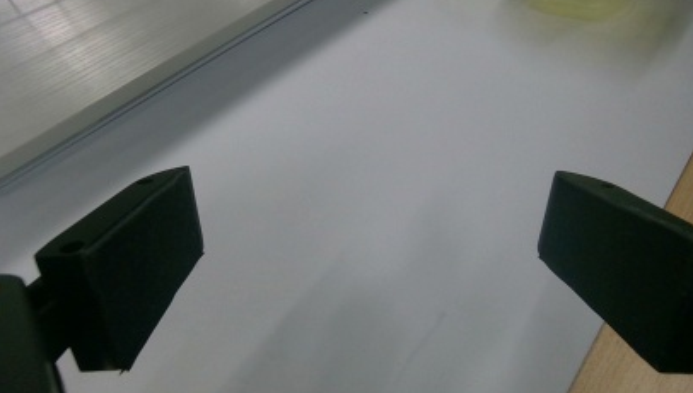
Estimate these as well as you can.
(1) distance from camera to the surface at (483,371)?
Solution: About 0.126 meters.
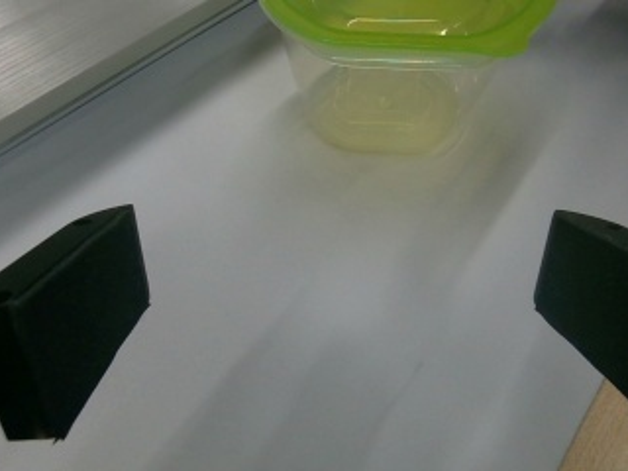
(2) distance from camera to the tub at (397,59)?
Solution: About 0.129 meters.
